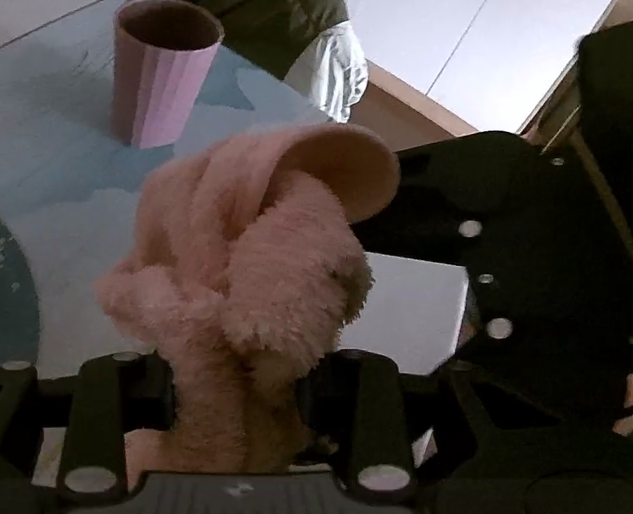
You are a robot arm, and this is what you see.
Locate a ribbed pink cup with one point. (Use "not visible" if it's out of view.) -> x=163, y=70
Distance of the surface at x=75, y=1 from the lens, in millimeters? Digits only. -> 451
